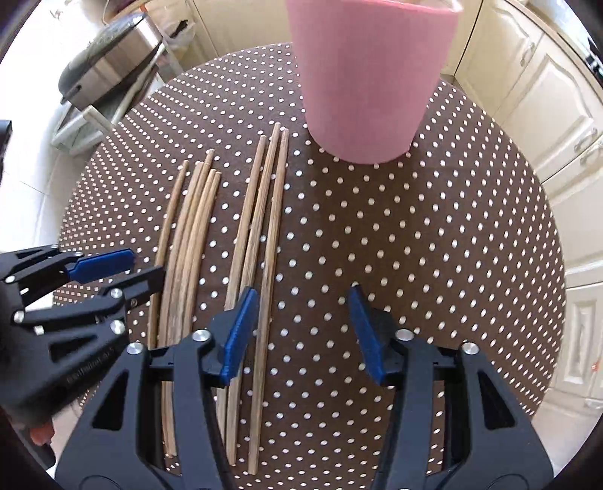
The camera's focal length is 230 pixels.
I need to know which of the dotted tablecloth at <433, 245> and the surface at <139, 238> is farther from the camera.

surface at <139, 238>

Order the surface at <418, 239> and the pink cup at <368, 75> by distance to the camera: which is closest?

pink cup at <368, 75>

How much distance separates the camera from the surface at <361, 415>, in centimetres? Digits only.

10.0

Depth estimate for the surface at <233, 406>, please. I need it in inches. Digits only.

4.2

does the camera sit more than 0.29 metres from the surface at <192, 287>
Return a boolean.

False

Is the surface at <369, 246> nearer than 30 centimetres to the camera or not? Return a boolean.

True

